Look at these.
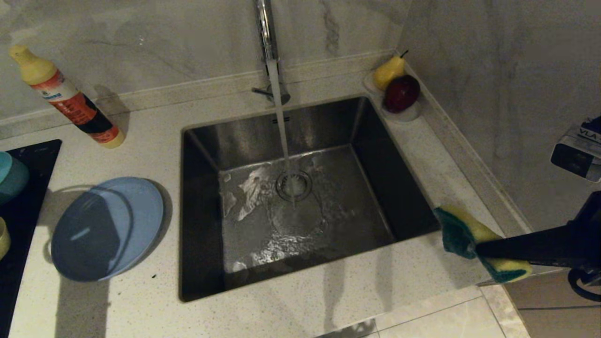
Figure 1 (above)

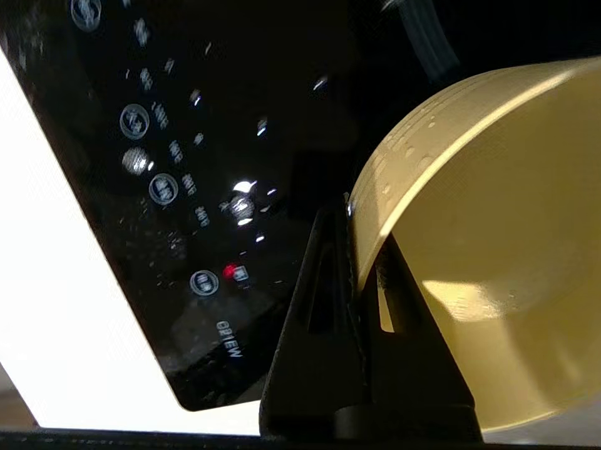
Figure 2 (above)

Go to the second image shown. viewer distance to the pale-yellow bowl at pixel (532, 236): 161mm
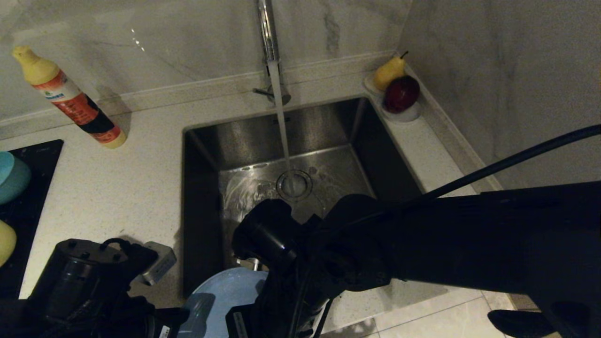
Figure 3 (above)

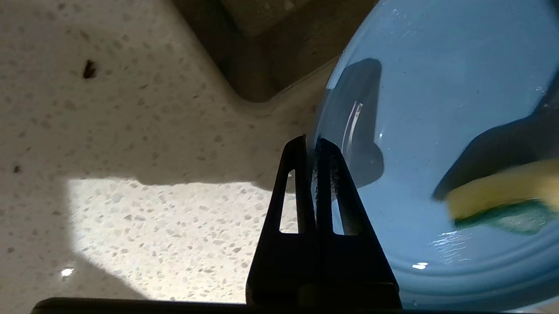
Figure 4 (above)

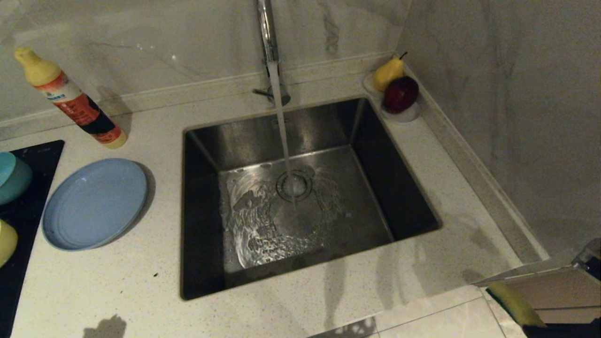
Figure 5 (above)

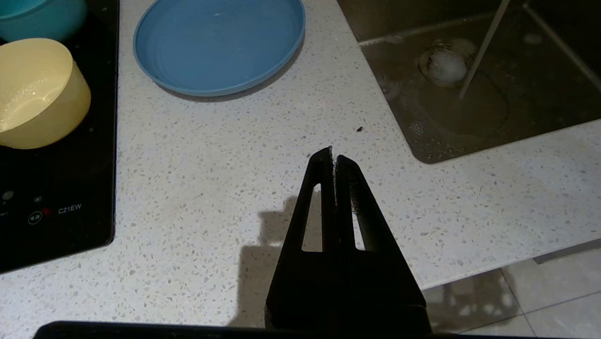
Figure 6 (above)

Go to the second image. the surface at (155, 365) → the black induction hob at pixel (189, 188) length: 102mm
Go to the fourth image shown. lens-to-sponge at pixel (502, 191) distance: 138mm
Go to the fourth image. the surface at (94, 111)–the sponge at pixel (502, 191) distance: 193mm
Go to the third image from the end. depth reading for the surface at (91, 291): 160mm
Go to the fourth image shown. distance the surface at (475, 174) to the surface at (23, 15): 212mm
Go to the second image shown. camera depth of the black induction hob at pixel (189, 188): 178mm
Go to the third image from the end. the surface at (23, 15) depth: 102mm
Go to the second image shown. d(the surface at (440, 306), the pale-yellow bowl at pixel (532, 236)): 46mm
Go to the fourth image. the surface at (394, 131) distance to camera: 138mm
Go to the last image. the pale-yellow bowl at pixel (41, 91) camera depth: 341mm
